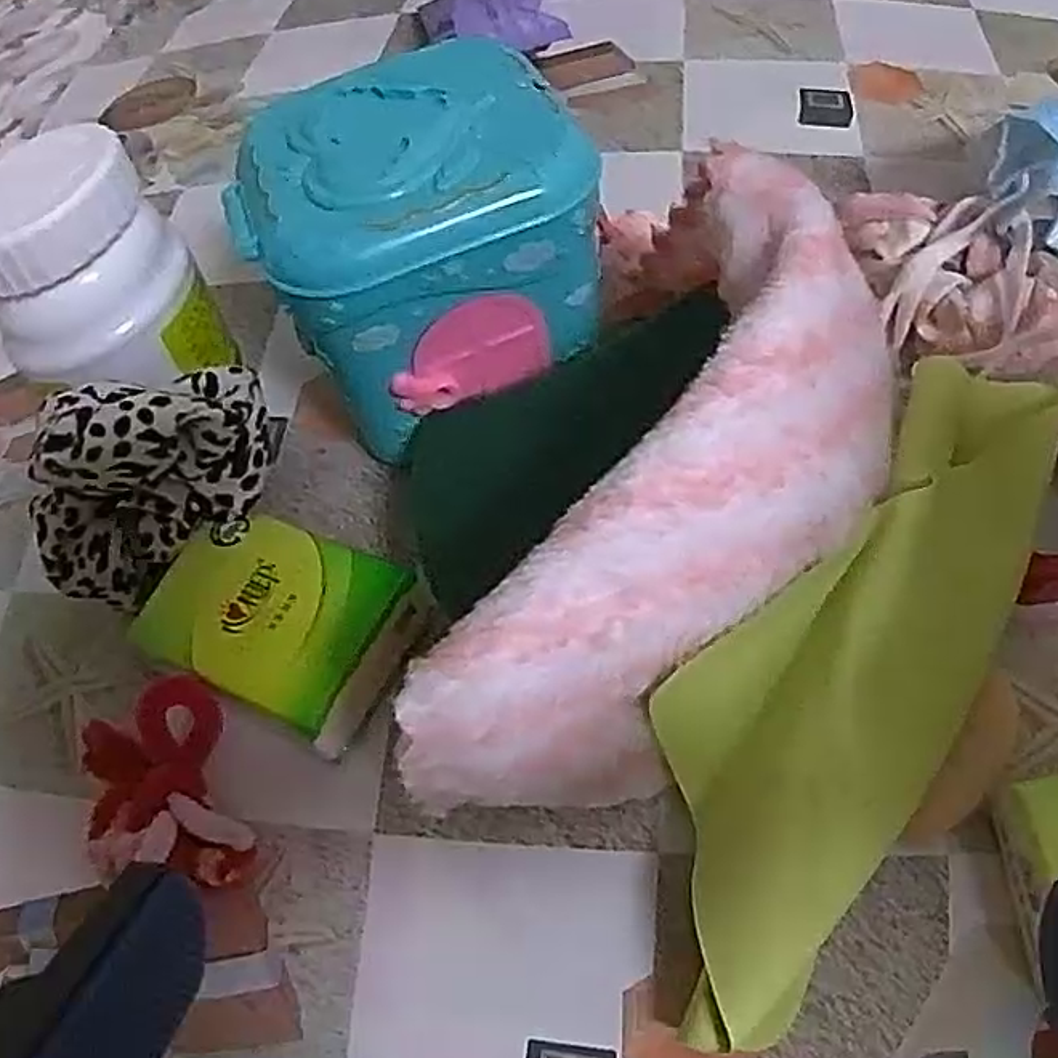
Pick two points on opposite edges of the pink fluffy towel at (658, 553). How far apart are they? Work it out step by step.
Actual span ≈ 13.9 cm
Edge pixels: (543, 804), (823, 195)
Span in the image = √((823 - 543)² + (804 - 195)²) = 670 px
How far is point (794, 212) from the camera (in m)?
0.19
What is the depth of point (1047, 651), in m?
0.23
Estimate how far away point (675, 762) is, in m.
0.21
